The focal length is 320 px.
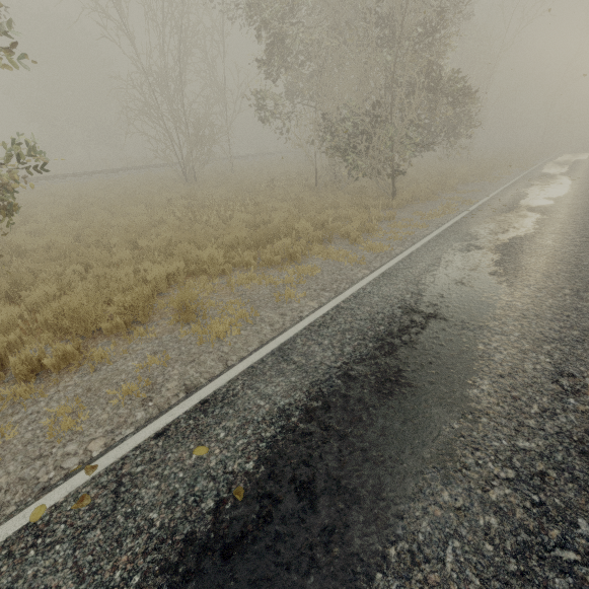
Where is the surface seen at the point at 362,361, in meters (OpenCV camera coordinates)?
(0.90, 0.89, 4.34)

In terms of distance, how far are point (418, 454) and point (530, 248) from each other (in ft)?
23.4

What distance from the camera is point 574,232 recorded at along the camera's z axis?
8914 mm

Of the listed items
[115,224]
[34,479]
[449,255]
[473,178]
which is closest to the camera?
[34,479]

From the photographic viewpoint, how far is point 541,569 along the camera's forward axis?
7.35 ft

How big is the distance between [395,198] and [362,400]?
12.4 m

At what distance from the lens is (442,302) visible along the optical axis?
5702mm

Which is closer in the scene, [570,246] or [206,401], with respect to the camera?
[206,401]

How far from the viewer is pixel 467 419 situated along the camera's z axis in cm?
339

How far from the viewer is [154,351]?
505 cm

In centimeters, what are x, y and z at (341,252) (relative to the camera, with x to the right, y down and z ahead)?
(125, -112, 878)

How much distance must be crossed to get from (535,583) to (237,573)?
1978 mm

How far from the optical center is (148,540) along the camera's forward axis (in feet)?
8.13

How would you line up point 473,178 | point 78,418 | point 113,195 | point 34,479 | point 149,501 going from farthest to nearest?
point 473,178, point 113,195, point 78,418, point 34,479, point 149,501

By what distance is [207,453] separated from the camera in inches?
125

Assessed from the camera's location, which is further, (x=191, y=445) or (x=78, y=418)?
(x=78, y=418)

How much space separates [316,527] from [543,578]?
1512mm

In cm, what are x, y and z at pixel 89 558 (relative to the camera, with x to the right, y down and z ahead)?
(-153, 196, 239)

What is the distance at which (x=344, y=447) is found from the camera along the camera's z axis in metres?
3.15

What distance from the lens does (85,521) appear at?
2.64 metres

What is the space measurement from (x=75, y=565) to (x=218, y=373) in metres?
2.36
